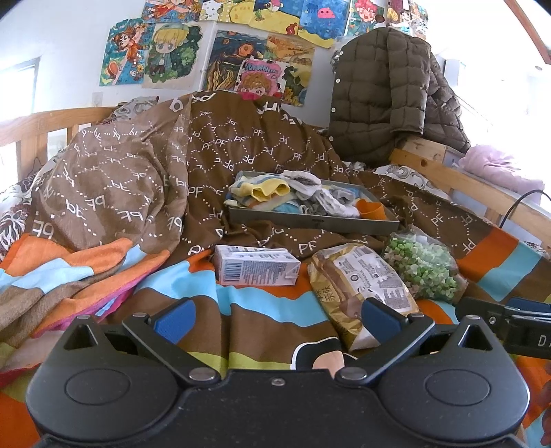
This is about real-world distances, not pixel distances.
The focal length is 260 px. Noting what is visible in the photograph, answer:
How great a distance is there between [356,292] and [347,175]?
0.55 meters

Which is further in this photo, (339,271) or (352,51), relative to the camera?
(352,51)

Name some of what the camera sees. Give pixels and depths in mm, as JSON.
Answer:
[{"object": "quilted olive jacket", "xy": [382, 93], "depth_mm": 850}, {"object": "orange cup", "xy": [370, 209], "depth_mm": 541}, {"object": "small white carton", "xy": [255, 265], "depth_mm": 335}, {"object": "grey tray", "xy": [310, 221], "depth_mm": 486}, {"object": "gold bread bag", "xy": [362, 289], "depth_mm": 298}]

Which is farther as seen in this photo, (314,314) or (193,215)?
(193,215)

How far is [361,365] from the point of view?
0.06m

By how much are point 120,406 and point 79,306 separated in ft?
0.54

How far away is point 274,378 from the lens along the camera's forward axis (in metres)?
0.06

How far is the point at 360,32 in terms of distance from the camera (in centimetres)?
106.5

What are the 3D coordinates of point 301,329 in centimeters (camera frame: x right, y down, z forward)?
(2.4, 9.7, 26.1)

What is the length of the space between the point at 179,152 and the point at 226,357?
49.6 cm

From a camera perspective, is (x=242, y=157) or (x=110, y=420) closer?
(x=110, y=420)

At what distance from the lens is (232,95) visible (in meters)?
0.83

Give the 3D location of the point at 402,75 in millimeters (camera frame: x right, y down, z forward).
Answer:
(459, -607, 739)

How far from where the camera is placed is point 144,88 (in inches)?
38.73

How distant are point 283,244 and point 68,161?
39.6 centimetres

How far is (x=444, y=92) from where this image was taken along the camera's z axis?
811 millimetres

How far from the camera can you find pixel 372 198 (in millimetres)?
655

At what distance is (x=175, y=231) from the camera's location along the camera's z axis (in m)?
0.34
